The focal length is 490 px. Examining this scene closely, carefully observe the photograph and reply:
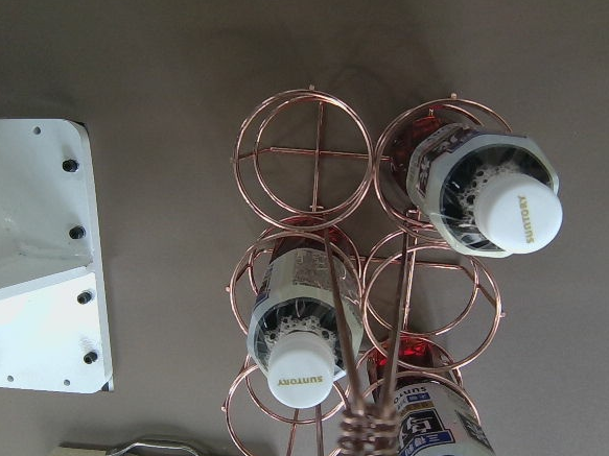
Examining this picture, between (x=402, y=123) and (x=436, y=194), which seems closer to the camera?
(x=436, y=194)

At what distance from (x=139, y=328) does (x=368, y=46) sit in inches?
12.94

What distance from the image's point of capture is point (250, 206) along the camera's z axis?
1.403 feet

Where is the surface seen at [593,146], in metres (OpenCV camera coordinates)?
(0.230, -0.065, 0.382)

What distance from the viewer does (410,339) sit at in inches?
16.68

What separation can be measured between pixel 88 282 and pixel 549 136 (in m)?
0.42

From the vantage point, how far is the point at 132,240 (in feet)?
1.47

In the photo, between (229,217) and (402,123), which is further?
(229,217)

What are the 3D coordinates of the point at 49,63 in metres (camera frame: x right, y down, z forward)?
(-0.220, -0.142, 0.423)

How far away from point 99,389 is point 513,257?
0.41 m

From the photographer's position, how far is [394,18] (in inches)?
15.01

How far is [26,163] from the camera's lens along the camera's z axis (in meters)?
0.43

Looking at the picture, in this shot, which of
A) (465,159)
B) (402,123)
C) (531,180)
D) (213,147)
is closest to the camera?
(531,180)

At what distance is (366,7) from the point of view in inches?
15.04

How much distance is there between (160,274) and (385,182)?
22.3 cm

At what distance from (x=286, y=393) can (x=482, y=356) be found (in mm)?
252

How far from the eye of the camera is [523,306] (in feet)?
1.37

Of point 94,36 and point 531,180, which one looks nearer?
point 531,180

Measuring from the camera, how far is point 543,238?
0.21 meters

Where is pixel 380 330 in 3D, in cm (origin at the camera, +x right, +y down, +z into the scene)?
(6.9, 9.2, 43.6)

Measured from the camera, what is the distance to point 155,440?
1.611ft

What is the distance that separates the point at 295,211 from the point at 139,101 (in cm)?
16.3

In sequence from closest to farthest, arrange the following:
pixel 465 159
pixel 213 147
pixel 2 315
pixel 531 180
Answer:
pixel 531 180 → pixel 465 159 → pixel 213 147 → pixel 2 315
